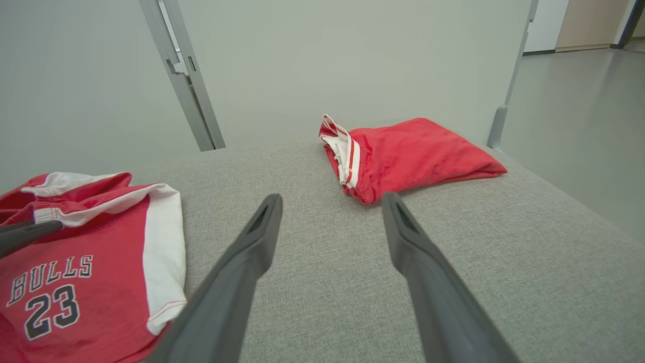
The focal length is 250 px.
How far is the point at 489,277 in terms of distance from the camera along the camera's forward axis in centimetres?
20.5

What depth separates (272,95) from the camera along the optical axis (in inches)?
28.02

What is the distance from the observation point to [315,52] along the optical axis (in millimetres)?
673

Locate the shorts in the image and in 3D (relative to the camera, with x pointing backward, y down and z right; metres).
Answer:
(75, 242), at (-0.225, 0.059, -0.231)

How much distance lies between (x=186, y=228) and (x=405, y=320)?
23.2 centimetres

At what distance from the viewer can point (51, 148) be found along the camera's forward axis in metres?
0.667

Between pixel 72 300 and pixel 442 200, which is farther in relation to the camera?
pixel 442 200

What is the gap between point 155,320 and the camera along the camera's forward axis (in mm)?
172

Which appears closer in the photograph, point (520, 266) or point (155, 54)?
point (520, 266)

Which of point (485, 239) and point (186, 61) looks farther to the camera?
point (186, 61)

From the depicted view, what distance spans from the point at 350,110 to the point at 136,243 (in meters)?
0.673

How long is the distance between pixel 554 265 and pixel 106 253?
393 mm

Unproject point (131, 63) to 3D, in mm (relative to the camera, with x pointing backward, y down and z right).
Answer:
(-602, -290, -472)

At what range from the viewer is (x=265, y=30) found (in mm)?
624

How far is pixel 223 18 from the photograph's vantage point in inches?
23.36

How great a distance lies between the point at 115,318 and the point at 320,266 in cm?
16.1

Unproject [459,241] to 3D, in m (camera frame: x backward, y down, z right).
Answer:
(-0.233, 0.058, 0.130)

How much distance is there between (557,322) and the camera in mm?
175
